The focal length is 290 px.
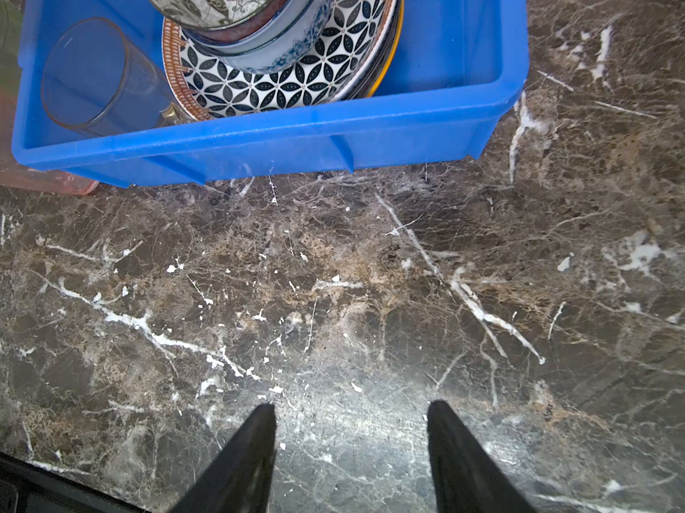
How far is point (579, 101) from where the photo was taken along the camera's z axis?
0.209 meters

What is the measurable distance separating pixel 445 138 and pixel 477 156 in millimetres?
37

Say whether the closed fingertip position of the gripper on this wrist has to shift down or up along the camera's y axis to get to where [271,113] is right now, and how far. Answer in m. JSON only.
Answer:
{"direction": "up", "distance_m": 0.127}

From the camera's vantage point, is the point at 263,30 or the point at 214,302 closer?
the point at 263,30

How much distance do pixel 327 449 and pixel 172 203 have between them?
0.889ft

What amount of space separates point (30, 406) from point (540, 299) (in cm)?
53.4

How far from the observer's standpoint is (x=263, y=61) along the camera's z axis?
0.199 metres

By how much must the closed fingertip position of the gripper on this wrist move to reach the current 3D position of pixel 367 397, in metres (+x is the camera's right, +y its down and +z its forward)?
(0.018, 0.058, 0.140)

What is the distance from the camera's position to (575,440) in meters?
0.192

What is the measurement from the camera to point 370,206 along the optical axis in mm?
249

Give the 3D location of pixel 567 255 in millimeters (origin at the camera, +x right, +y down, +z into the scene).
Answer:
(163, -1, 203)

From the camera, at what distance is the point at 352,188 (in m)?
0.255

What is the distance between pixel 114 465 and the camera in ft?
0.986

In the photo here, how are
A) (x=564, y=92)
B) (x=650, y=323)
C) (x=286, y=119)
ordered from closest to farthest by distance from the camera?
(x=286, y=119), (x=650, y=323), (x=564, y=92)

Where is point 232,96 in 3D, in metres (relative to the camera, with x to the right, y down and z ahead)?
(-0.096, -0.131, 0.255)

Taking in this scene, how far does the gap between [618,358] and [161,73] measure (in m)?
0.406

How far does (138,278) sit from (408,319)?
0.927 feet

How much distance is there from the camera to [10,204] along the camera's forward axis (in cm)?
38.2

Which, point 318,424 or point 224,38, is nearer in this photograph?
point 224,38

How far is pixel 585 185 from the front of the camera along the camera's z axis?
0.204 m

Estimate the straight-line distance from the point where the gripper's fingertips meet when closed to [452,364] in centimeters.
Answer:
15.1

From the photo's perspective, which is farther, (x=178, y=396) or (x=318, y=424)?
(x=178, y=396)

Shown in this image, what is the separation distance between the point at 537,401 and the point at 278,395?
20.3 centimetres

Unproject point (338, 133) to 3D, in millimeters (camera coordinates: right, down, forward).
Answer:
(-2, -67, 167)

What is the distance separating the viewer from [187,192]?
305 millimetres

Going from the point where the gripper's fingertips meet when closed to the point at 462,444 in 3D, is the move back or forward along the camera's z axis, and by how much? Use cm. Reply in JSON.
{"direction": "back", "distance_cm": 2.3}

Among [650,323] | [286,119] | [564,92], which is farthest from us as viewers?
[564,92]
